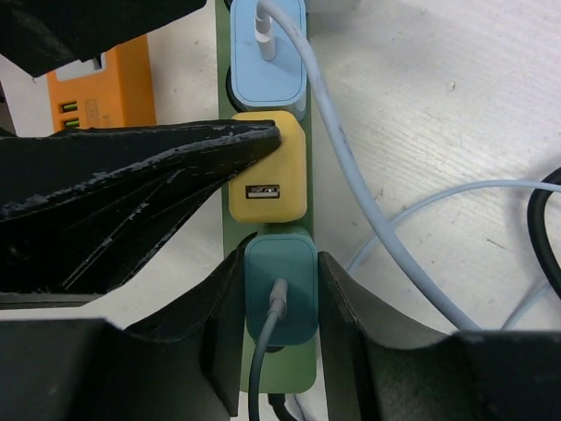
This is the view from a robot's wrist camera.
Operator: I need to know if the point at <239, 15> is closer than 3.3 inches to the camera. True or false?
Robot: False
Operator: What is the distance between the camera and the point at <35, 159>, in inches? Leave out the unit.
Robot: 2.9
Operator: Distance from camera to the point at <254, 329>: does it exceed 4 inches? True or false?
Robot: True
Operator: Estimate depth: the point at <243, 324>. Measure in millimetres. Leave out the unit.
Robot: 126
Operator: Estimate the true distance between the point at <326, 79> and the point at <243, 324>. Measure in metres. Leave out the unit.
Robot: 0.139
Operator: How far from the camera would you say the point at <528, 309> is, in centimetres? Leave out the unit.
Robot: 17.8
